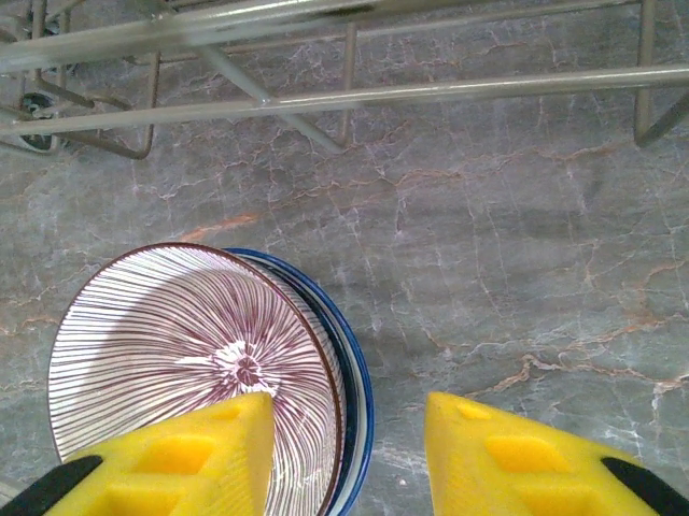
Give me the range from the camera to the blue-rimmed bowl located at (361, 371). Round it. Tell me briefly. Along the camera's viewing axis, the blue-rimmed bowl located at (361, 371) is 6 inches out.
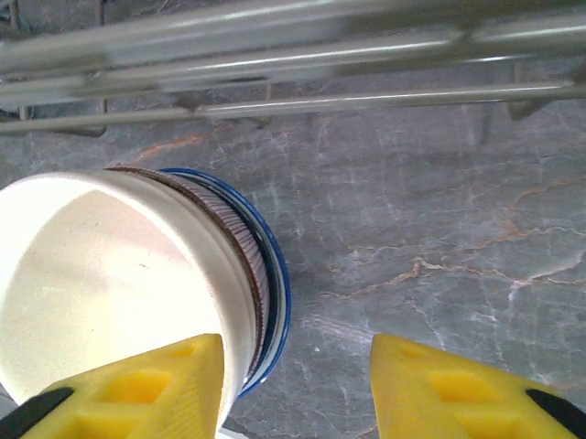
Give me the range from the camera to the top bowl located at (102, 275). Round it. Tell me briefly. Along the camera's viewing axis, the top bowl located at (102, 275) is 7 inches out.
